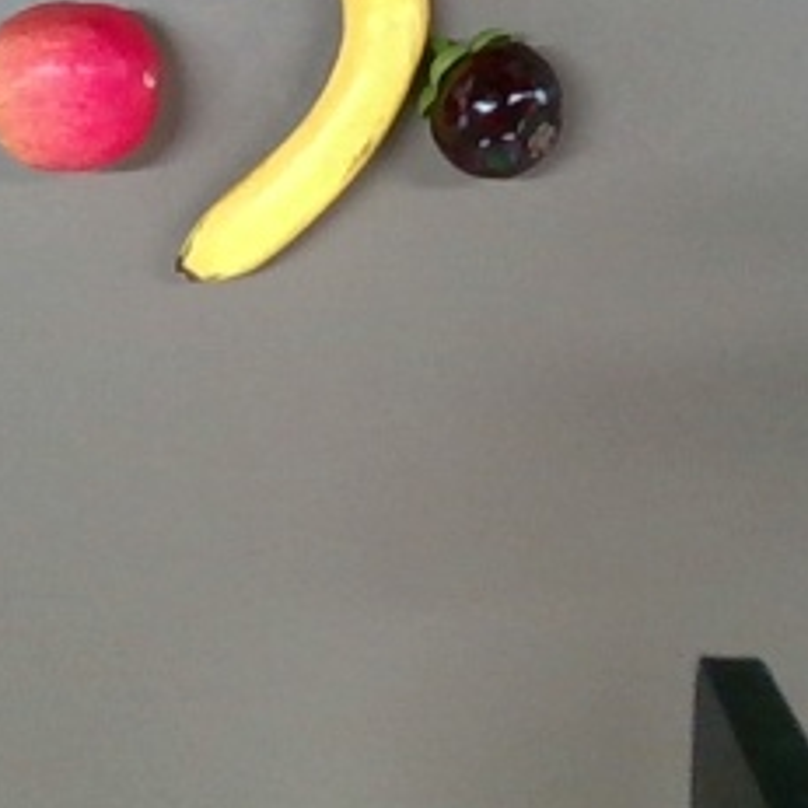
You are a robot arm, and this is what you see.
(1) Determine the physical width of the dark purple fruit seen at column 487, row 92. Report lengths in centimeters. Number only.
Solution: 6.1
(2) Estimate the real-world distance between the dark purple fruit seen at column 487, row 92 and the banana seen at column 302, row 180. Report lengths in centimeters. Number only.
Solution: 9.1
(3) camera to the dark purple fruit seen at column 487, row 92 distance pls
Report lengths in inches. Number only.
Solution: 23.0
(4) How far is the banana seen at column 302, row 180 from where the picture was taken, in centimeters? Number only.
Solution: 60.4
